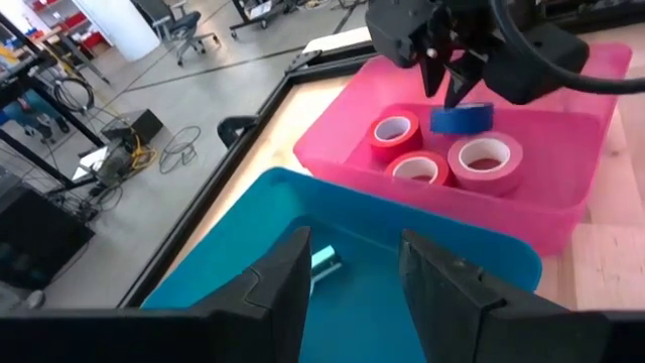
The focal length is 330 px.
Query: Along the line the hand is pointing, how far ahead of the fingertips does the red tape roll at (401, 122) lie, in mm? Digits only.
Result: 283
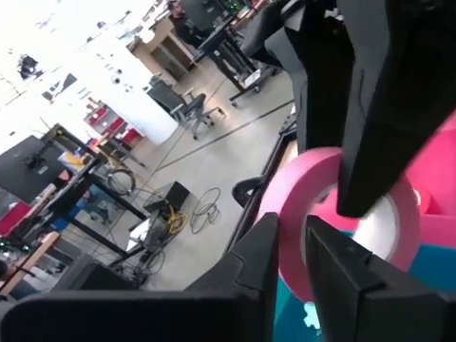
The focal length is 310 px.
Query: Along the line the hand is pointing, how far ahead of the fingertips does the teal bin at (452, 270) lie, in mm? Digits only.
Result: 93
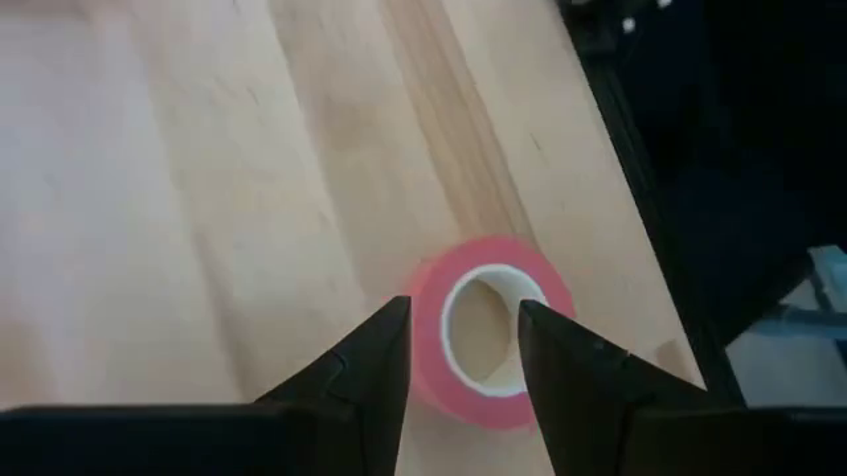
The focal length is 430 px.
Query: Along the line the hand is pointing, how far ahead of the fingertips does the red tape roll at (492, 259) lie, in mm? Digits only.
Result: 36
